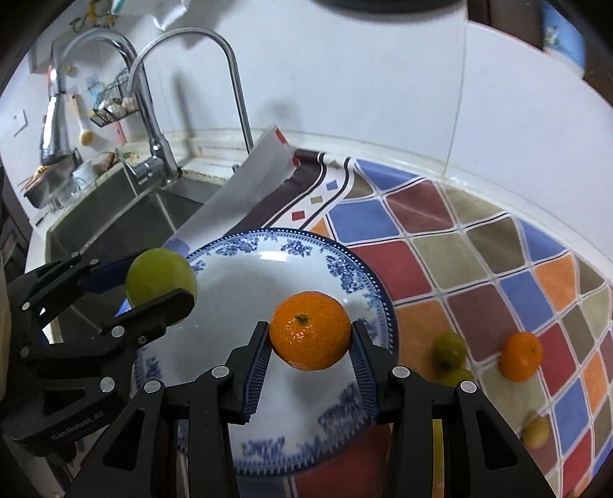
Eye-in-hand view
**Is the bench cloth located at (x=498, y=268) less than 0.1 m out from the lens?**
no

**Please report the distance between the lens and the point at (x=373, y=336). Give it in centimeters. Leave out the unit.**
16.2

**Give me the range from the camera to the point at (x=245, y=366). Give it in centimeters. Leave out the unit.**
8.3

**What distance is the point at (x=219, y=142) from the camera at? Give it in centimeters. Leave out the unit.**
39.7

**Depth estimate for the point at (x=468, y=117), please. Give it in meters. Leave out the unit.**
0.176

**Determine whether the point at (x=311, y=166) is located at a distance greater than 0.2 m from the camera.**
yes

